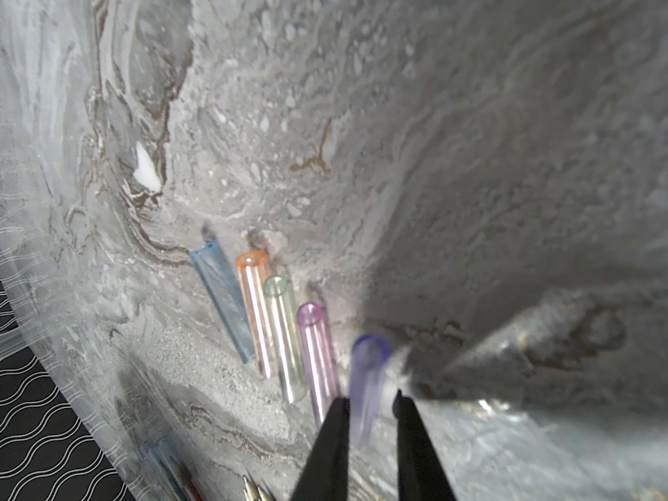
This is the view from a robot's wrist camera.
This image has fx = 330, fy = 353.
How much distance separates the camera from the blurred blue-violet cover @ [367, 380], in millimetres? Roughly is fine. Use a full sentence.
From the lens, the blurred blue-violet cover @ [367, 380] is about 106 mm away.
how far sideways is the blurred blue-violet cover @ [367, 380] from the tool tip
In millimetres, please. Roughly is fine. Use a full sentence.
Relative to the jaws, the side-to-side position of the blurred blue-violet cover @ [367, 380] is 4 mm left.
